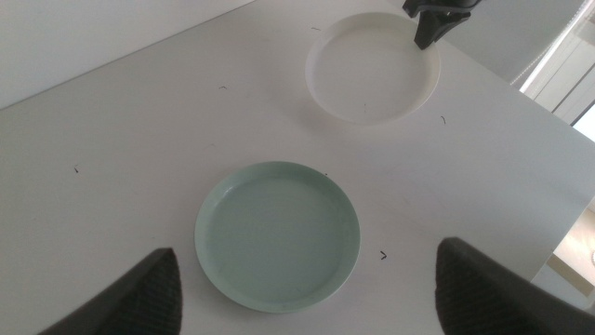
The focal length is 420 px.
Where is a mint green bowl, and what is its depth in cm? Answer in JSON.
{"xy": [277, 234], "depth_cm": 51.6}
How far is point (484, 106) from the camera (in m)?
0.698
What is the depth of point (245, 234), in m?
0.513
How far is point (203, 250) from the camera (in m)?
0.476
